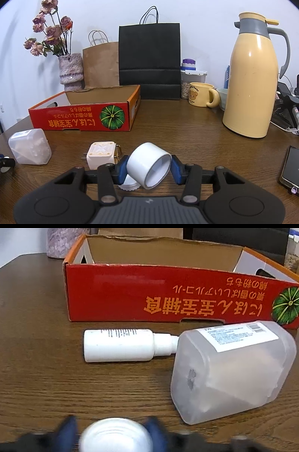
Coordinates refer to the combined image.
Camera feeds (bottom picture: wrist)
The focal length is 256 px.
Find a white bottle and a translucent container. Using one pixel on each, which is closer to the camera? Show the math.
White bottle: pixel (125, 345), depth ≈ 21.7 cm
Translucent container: pixel (234, 371), depth ≈ 14.1 cm
Compare the depths: 14.1 < 21.7
Answer: translucent container
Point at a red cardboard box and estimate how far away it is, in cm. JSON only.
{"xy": [182, 295], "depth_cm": 27.3}
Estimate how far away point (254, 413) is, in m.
0.180
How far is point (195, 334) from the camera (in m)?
0.152
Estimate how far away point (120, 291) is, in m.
0.270
